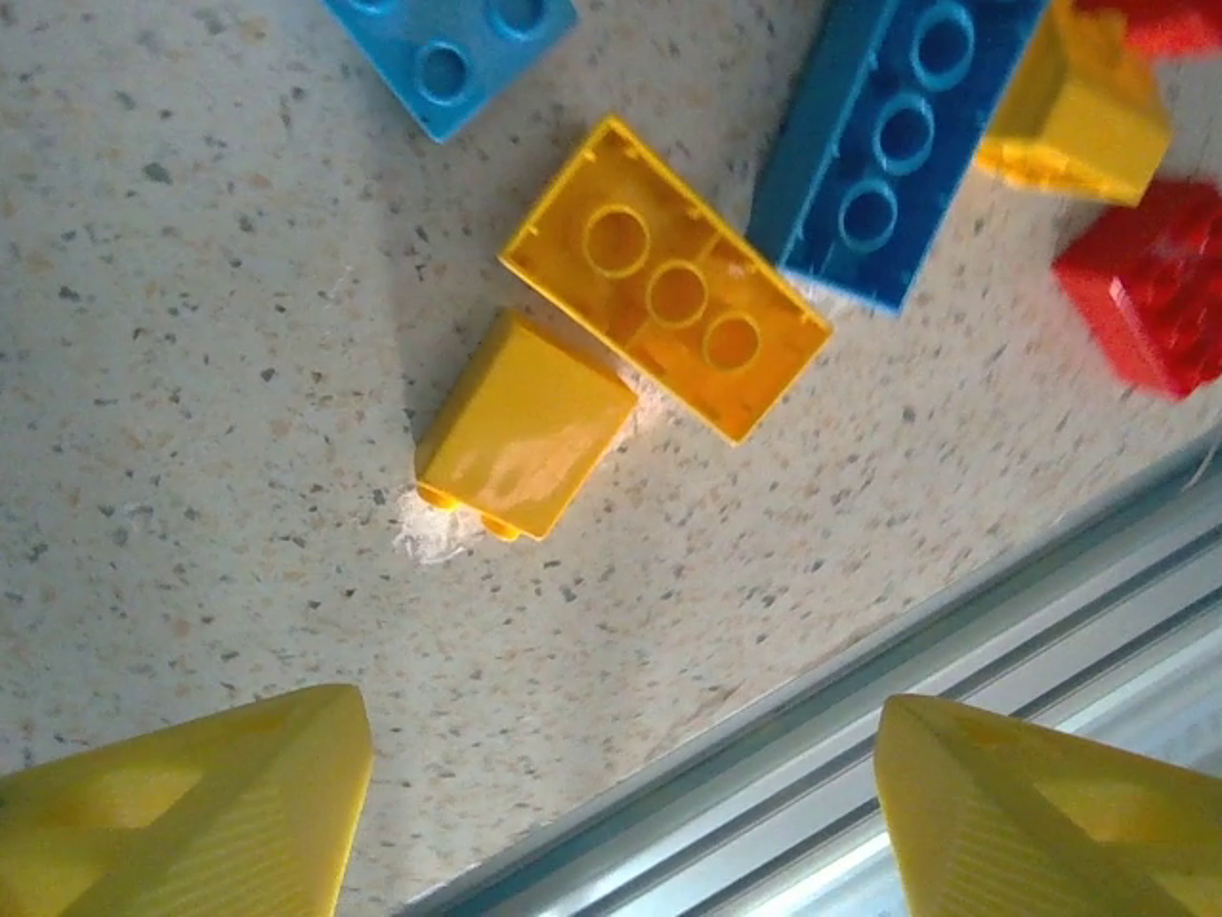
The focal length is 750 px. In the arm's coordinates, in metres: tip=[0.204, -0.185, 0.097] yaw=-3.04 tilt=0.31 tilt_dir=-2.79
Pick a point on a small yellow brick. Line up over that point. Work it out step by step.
Small yellow brick: at (526, 426)
Going straight down, the gripper lands at: (523, 493)
Gap right in the picture ≈ 0.002 m
Gap up in the picture ≈ 0.015 m
Picture right, in the arm's axes = (cos(yaw), sin(yaw)) = (cos(-3.04), sin(-3.04)) = (-0.995, -0.101)
Picture up, in the arm's axes = (-sin(yaw), cos(yaw)) = (0.101, -0.995)
Move = gap right × picture right + gap up × picture up = 0.002 × (-0.995, -0.101) + 0.015 × (0.101, -0.995) = (0.000, -0.015) m
Target = tip + move = (0.204, -0.185) + (0.000, -0.015) = (0.204, -0.200) m
Distance to move = √(0.000² + (-0.015)²) = 0.015 m
Lined up already (within 0.02 m)? 0.015 < 0.02, so yes
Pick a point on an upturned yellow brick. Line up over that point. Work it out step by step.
Upturned yellow brick: at (667, 277)
Going straight down, the gripper lands at: (523, 493)
Gap right in the picture ≈ 0.030 m
Gap up in the picture ≈ 0.044 m
Picture right, in the arm's axes = (cos(yaw), sin(yaw)) = (cos(-3.04), sin(-3.04)) = (-0.995, -0.101)
Picture up, in the arm's axes = (-sin(yaw), cos(yaw)) = (0.101, -0.995)
Move = gap right × picture right + gap up × picture up = 0.030 × (-0.995, -0.101) + 0.044 × (0.101, -0.995) = (-0.025, -0.047) m
Target = tip + move = (0.204, -0.185) + (-0.025, -0.047) = (0.179, -0.232) m
Distance to move = √((-0.025)² + (-0.047)²) = 0.053 m
Lined up already (within 0.02 m)? 0.053 ≥ 0.02, so no
